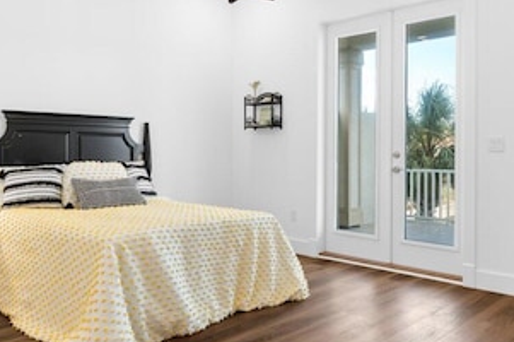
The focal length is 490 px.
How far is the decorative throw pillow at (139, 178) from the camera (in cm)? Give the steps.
Opposite edges: (130, 161), (155, 196)
True size ≈ 38.4 cm
Size in the image = √((155 − 130)² + (196 − 161)²) = 43 px
Depth = focal length × true size / size in the image = 490 × 38.4 / 43 = 437.6 cm
